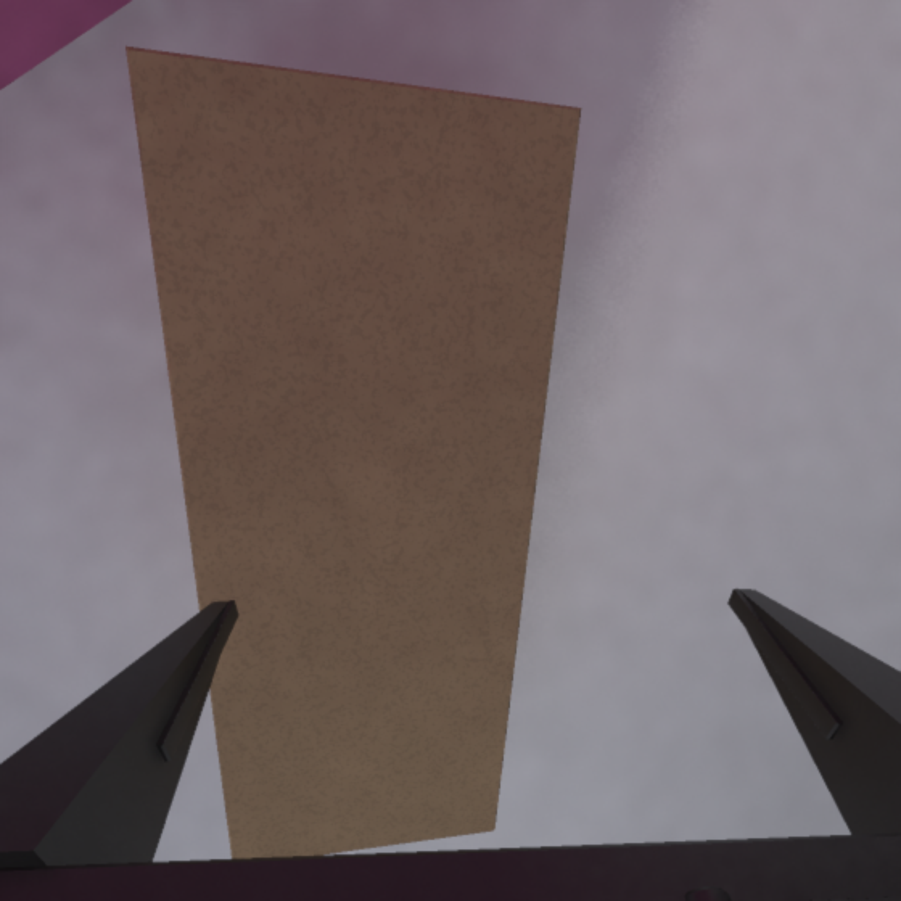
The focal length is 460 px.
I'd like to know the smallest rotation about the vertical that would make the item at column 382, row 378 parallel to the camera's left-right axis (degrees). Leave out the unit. 87
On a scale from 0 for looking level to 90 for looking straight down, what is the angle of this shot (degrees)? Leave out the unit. 70
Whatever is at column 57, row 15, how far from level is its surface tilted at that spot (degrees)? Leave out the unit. 90
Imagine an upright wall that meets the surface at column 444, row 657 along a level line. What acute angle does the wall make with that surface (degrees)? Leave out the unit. 90
